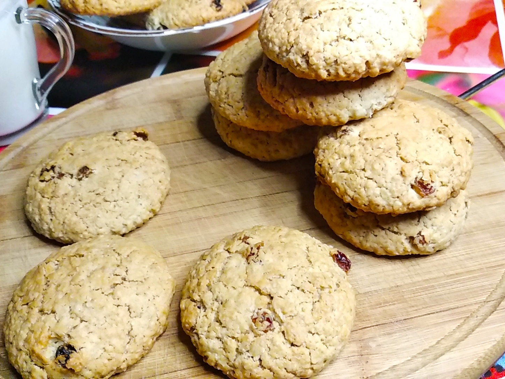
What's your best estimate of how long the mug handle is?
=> 6.0 centimetres.
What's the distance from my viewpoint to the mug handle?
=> 44.0 centimetres.
